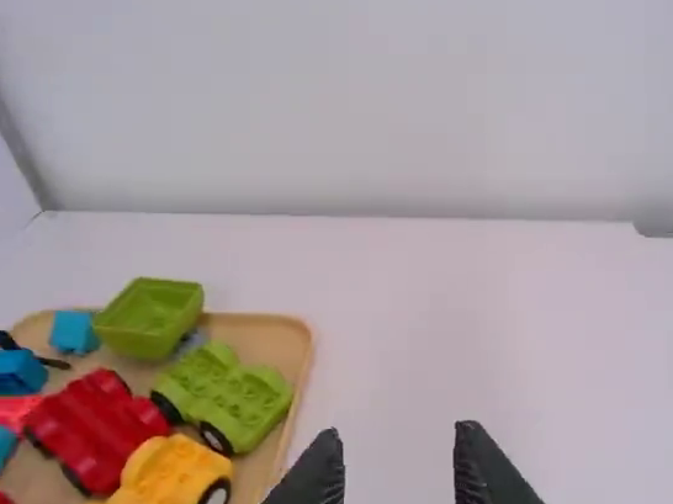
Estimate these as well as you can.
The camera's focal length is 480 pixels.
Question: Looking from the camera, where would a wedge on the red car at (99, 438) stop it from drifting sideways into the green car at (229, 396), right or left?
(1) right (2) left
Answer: (1)

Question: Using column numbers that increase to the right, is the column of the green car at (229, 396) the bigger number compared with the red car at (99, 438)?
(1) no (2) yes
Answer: (2)

